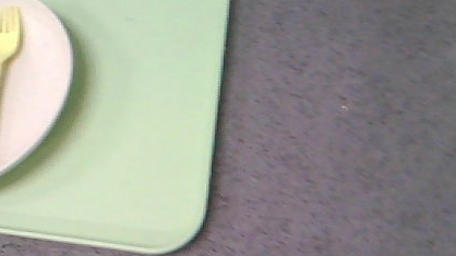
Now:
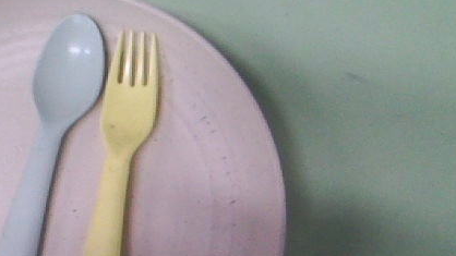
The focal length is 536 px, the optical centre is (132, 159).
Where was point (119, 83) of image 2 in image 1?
[0, 32]
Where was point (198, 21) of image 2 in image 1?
[46, 2]
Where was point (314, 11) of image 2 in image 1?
out of view
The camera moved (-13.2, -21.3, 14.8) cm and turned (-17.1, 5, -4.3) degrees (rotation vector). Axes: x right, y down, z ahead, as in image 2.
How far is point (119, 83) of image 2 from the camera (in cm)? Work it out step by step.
Match in image 1: (0, 32)
Lens distortion: small
Without the rotation = (0, 32) rotated by (17.1, -5, 4.3) degrees = (-54, -176)
Disparity in y = -176 - 83 = -259 px
Pixels from centre = -176 - 159 = -335 px
Depth = (focal length * move down - pixels from centre * move ahead) / disparity = (536 * (-21.3) - (-335) * 14.8) / (-259) = (-11416.8 - (-4958)) / (-259) = -6458.8 / (-259) = 24.9 cm
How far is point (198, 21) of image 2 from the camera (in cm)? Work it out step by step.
Match in image 1: (46, 2)
Lens distortion: small
Without the rotation = (46, 2) rotated by (17.1, -5, 4.3) degrees = (1, -210)
Disparity in y = -210 - 21 = -231 px
Pixels from centre = -210 - 159 = -369 px
Depth = (focal length * move down - pixels from centre * move ahead) / disparity = (536 * (-21.3) - (-369) * 14.8) / (-231) = (-11416.8 - (-5461.2)) / (-231) = -5955.6 / (-231) = 25.8 cm
